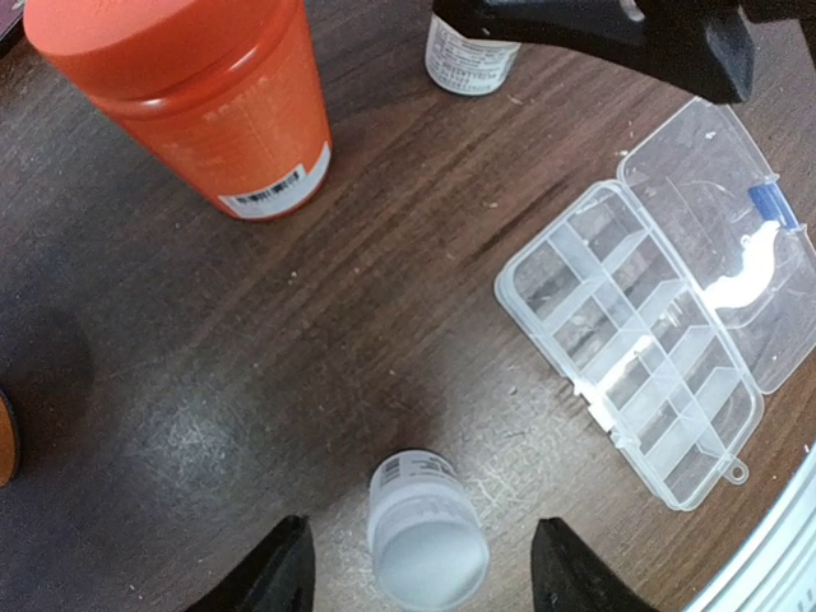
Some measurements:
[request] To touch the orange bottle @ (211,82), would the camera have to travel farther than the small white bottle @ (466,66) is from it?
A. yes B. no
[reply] B. no
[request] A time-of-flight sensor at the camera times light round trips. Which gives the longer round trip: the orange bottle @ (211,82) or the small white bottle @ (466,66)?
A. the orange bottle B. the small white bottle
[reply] B. the small white bottle
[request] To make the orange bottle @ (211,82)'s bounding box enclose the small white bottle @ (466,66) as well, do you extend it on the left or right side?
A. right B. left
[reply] A. right
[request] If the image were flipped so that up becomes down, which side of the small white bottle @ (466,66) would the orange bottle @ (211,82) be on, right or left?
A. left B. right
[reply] A. left
